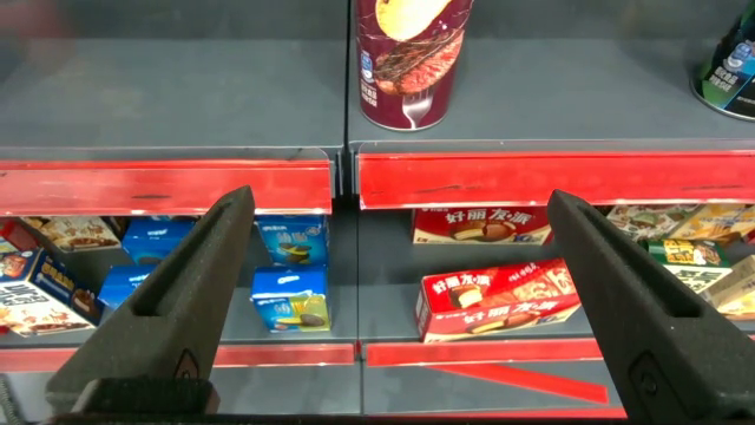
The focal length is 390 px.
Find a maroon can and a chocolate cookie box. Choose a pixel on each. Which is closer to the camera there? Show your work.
Maroon can: at (409, 30), depth ≈ 20.8 cm
Chocolate cookie box: at (48, 306), depth ≈ 43.9 cm
Depths: 20.8 < 43.9
Closer: maroon can
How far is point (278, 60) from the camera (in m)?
0.302
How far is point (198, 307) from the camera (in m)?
0.084
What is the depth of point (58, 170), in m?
0.239
